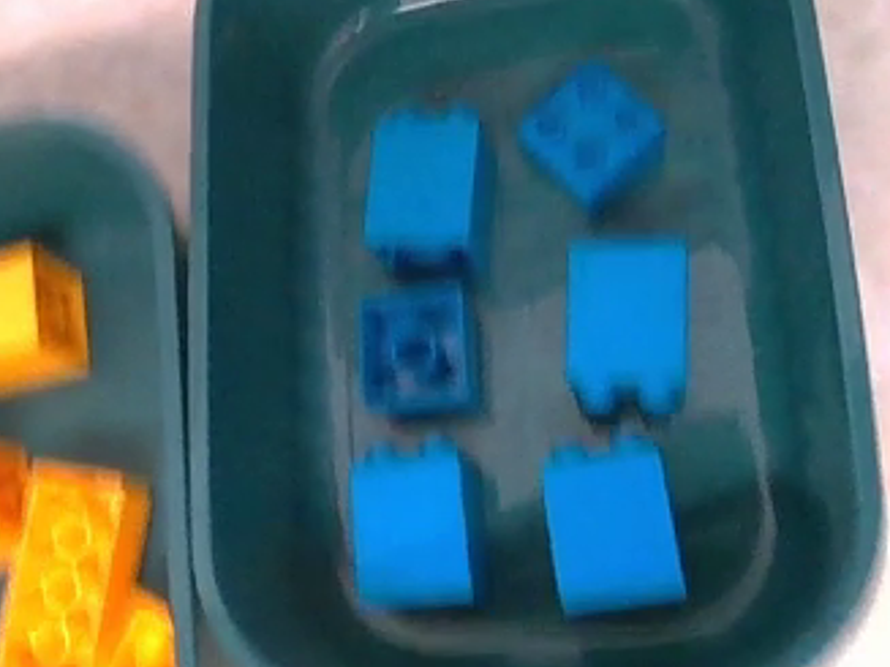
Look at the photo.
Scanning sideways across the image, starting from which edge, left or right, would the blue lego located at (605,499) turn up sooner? right
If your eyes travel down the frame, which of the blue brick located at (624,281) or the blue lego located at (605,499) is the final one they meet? the blue lego
